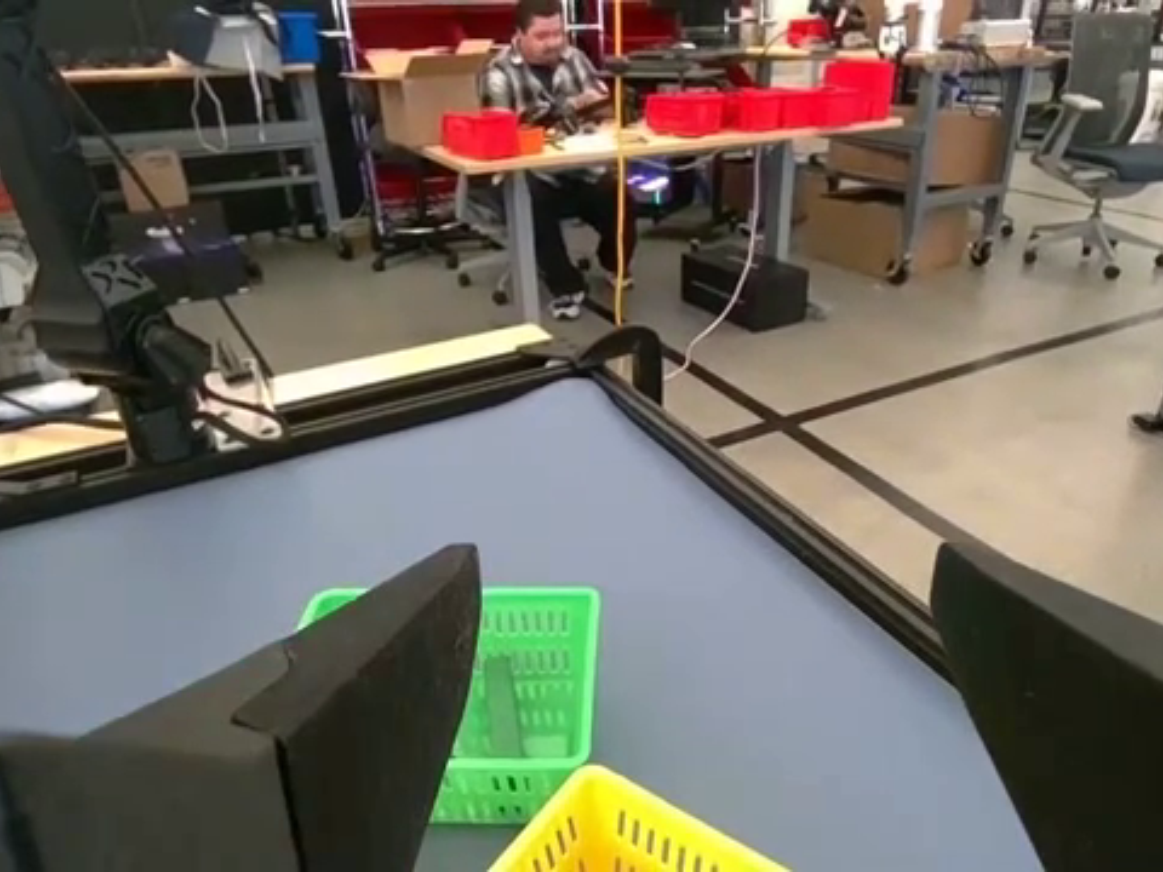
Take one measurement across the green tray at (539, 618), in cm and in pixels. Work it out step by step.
Actual size: about 11.3 cm
Edge pixels: (502, 822), (555, 588)
Size in the image = sqrt((555 - 502)^2 + (822 - 588)^2) = 240 px
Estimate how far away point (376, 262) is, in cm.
364.7
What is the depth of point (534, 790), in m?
0.329
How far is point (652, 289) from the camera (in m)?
3.434
